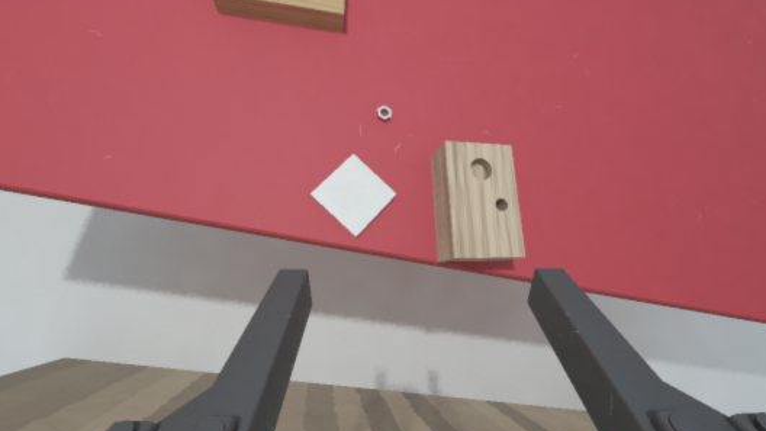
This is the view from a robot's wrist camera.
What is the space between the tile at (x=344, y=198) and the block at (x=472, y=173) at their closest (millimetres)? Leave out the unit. 39
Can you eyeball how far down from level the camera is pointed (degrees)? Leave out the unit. 74
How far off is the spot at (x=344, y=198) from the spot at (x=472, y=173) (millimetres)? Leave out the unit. 120
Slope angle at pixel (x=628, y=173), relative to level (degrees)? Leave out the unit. 0
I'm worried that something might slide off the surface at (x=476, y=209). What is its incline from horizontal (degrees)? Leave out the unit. 0
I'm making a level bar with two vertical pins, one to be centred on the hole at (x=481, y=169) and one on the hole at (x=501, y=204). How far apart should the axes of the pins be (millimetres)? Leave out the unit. 36
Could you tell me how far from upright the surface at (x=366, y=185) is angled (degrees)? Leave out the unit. 90
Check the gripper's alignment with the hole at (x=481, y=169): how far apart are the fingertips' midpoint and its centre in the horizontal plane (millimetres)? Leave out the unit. 147
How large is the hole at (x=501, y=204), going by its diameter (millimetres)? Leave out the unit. 12
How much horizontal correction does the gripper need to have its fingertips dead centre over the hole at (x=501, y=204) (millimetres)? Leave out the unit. 141
